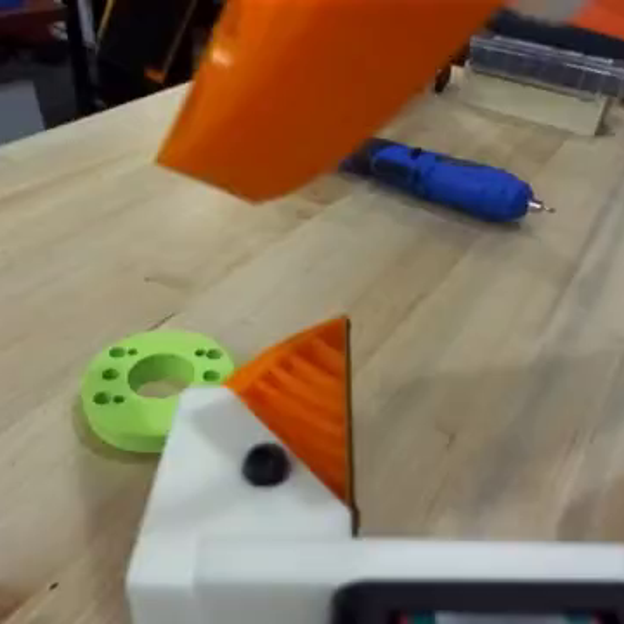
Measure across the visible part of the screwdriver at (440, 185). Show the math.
Physical size ≈ 4.3 cm
Opposite edges: (435, 203), (450, 159)
Size in pixels = √((450 - 435)² + (203 - 159)²) = 46 px
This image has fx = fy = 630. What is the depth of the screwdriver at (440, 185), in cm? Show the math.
Depth = focal length × physical size / size in pixels = 630 × 4.3 / 46 = 58.9 cm
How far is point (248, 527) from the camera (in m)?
0.139
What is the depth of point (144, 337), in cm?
39.7
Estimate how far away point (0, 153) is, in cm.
61.8
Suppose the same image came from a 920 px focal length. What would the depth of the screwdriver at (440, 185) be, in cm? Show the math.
Depth = focal length × physical size / size in pixels = 920 × 4.3 / 46 = 86.0 cm
